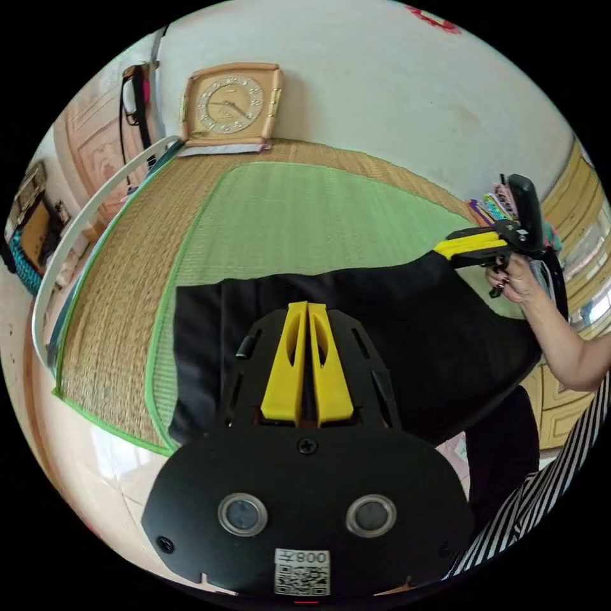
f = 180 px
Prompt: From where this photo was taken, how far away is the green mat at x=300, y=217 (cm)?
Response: Approximately 32.7 cm

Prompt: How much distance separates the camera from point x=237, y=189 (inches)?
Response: Approximately 13.2 in

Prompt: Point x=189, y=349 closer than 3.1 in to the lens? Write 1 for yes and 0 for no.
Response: 0

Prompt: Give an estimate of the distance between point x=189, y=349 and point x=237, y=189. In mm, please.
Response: Approximately 363 mm

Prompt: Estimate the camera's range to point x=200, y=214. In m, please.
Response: Approximately 0.288 m

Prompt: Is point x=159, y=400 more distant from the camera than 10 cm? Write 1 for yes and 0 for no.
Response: 1

